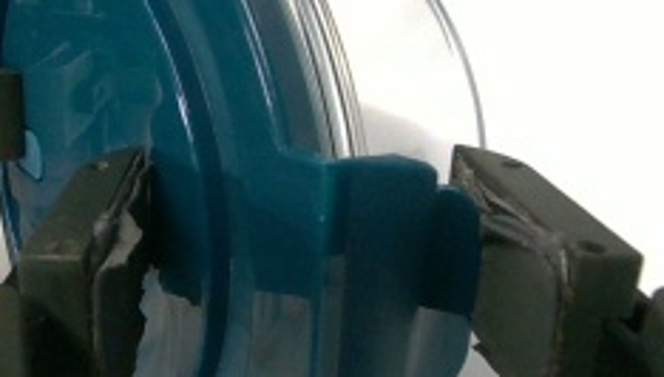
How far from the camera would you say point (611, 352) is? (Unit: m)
0.073 m
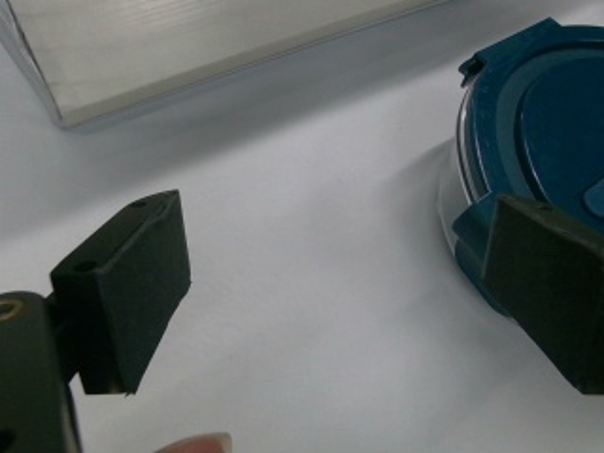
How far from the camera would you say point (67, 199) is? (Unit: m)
0.192 m
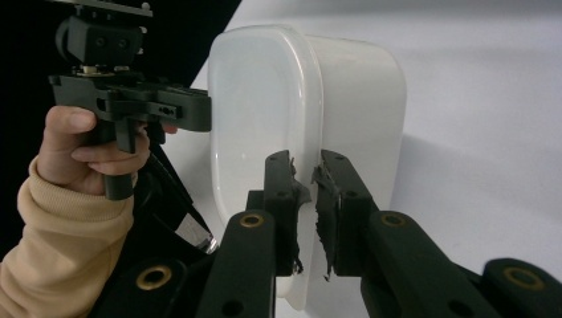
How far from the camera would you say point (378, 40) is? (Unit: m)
0.236 m
